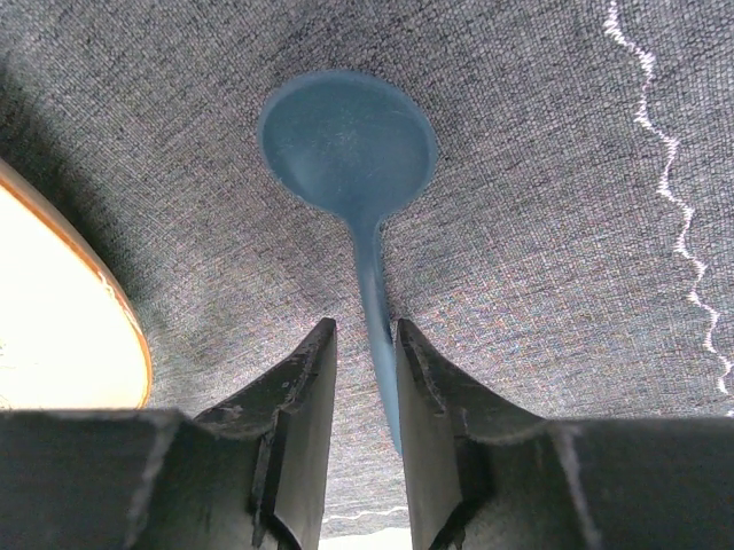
How far does pixel (687,254) sit from pixel (211,367), in meters?
Answer:
0.169 m
How far back from the lens is pixel (614,45), in meters?
Answer:
0.092 m
Give the depth of pixel (687,254) relative to the camera. In meters, please.
Answer:
0.122 m
